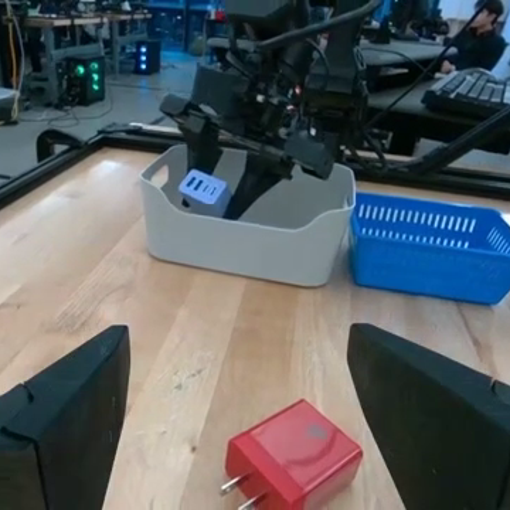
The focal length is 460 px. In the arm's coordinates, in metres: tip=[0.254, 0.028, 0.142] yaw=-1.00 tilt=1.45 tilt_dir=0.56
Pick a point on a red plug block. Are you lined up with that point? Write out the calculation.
Red plug block: pixel (293, 458)
Where the gripper would land if it went straight down: below the image
Error right in the image: about 0.048 m
Error up in the image: about 0.069 m
Image right, in the arm's axes = (cos(yaw), sin(yaw)) = (cos(-1.00), sin(-1.00)) = (0.540, -0.841)
Image up, in the arm's axes = (-sin(yaw), cos(yaw)) = (0.841, 0.540)
Move = error right * image right + error up * image up = 0.048 * (0.540, -0.841) + 0.069 * (0.841, 0.540) = (0.084, -0.003) m
New position = tip + move = (0.254, 0.028) + (0.084, -0.003) = (0.338, 0.025) m
Distance to move = sqrt(0.084^2 + (-0.003)^2) = 0.084 m
Lined up (within 0.02 m)? 0.084 >= 0.02, so no
